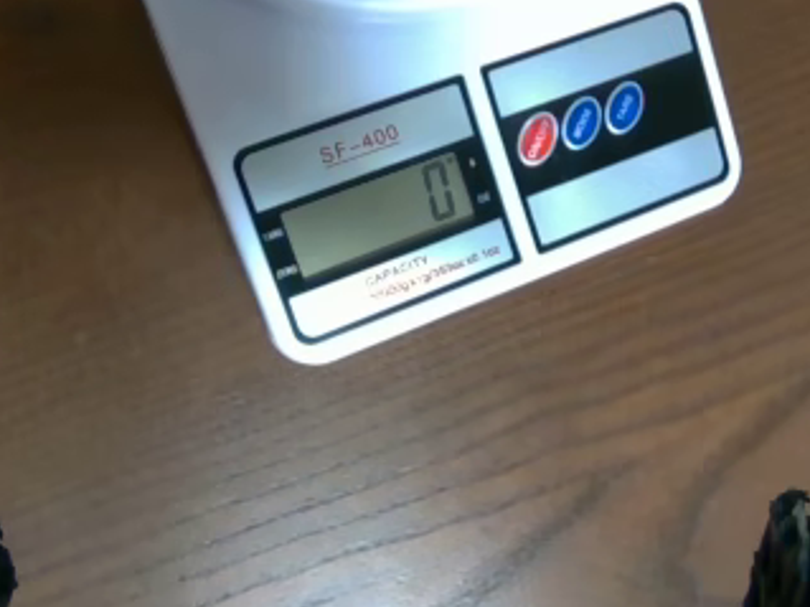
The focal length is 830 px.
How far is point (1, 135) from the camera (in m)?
0.224
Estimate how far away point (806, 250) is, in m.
0.271
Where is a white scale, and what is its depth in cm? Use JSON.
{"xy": [460, 105], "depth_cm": 22.8}
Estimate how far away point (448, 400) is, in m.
0.245
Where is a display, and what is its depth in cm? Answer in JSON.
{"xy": [410, 204], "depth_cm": 22.7}
